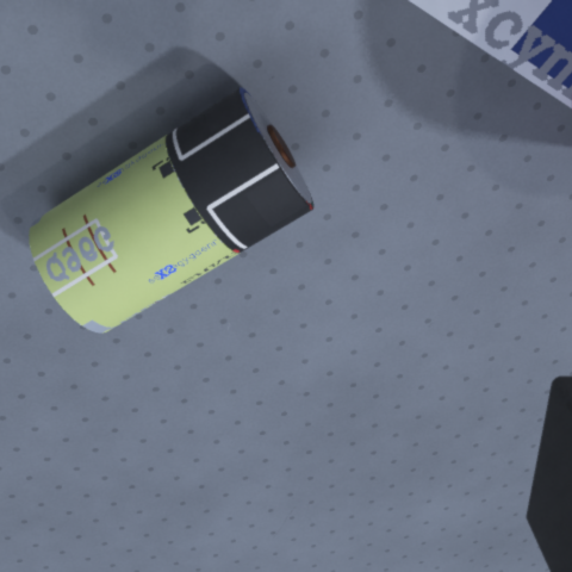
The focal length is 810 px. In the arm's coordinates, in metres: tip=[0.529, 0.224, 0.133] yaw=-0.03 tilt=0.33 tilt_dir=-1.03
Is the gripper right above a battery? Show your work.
Battery: pixel (169, 215)
Going straight down, the gripper lands at: (159, 48)
Gap right in the image ≈ -0.002 m
Gap up in the image ≈ -0.025 m
Image right, in the arm's axes = (cos(yaw), sin(yaw)) = (cos(-0.03), sin(-0.03)) = (1.000, -0.030)
Image up, in the arm's axes = (-sin(yaw), cos(yaw)) = (0.030, 1.000)
Move = gap right × image right + gap up × image up = -0.002 × (1.000, -0.030) + (-0.025) × (0.030, 1.000) = (-0.003, -0.025) m
Target = tip + move = (0.529, 0.224) + (-0.003, -0.025) = (0.526, 0.199) m
Distance to move = √((-0.003)² + (-0.025)²) = 0.025 m
Lined up (within 0.02 m)? 0.025 ≥ 0.02, so no
